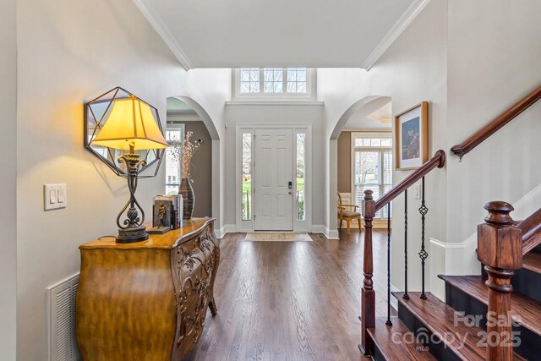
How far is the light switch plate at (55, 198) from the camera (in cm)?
125.1
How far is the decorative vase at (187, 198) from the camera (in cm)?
228.3
